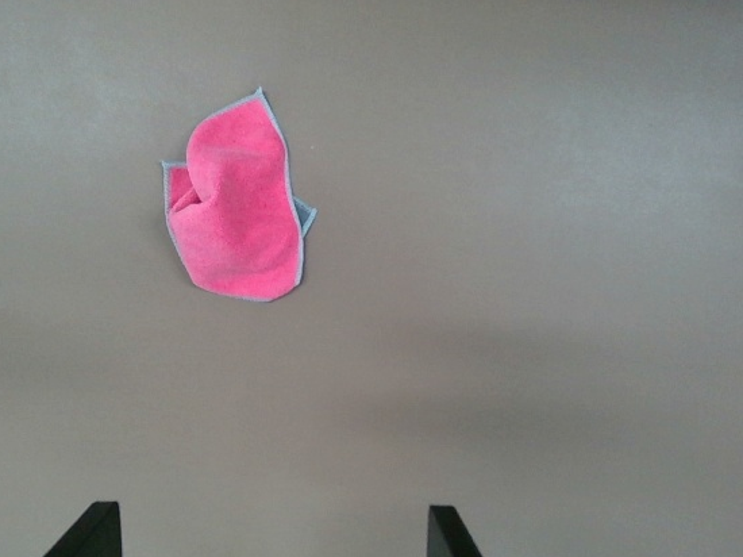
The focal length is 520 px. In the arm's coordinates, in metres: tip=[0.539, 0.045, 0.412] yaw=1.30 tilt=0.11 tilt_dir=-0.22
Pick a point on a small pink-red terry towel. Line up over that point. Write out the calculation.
Small pink-red terry towel: pixel (237, 222)
Going straight down, the gripper lands at: (297, 295)
Gap right in the image ≈ -0.058 m
Gap up in the image ≈ 0.081 m
Image right, in the arm's axes = (cos(yaw), sin(yaw)) = (cos(1.30), sin(1.30)) = (0.267, 0.964)
Image up, in the arm's axes = (-sin(yaw), cos(yaw)) = (-0.964, 0.267)
Move = gap right * image right + gap up * image up = -0.058 * (0.267, 0.964) + 0.081 * (-0.964, 0.267) = (-0.094, -0.034) m
Goal = tip + move = (0.539, 0.045) + (-0.094, -0.034) = (0.445, 0.011) m
Distance to move = sqrt((-0.094)^2 + (-0.034)^2) = 0.100 m
Lined up to begin with (within 0.02 m)? 0.100 >= 0.02, so no
